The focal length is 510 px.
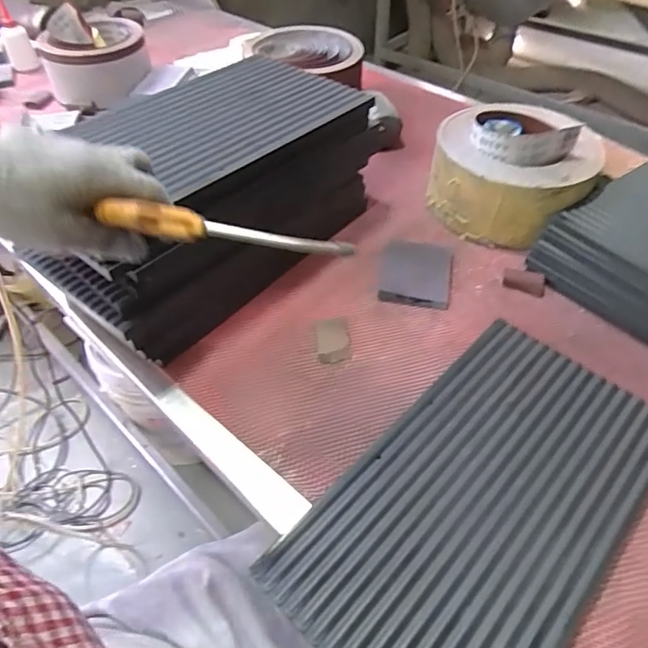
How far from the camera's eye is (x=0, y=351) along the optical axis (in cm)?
162.8

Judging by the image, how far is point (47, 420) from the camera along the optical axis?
4.809 ft

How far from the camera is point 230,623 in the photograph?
510 millimetres

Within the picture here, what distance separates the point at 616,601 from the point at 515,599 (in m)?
0.100

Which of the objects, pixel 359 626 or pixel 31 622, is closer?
pixel 31 622

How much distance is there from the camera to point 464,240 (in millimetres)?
808

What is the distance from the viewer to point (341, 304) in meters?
0.717

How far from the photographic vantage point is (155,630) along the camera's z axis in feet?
1.641

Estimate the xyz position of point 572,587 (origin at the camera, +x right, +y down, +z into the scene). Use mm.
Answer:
(224, 238, 459)

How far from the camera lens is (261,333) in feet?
2.257

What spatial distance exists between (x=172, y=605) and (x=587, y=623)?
1.310ft

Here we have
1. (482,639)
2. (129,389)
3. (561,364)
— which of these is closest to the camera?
(482,639)

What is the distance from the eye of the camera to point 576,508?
50.9 cm

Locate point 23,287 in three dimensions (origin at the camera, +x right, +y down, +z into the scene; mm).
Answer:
(-876, -106, 1480)

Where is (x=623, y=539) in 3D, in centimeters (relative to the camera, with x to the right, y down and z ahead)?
(29.2, 21.1, 49.6)

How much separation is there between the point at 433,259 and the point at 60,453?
1.194 m

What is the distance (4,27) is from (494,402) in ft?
4.355

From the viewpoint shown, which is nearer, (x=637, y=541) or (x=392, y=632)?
(x=392, y=632)

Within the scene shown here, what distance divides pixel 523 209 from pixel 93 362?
910mm

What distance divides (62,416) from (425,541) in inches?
51.31

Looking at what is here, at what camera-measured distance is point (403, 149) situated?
1.012 metres

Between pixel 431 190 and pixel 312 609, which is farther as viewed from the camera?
pixel 431 190

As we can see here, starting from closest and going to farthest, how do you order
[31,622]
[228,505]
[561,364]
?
1. [31,622]
2. [561,364]
3. [228,505]
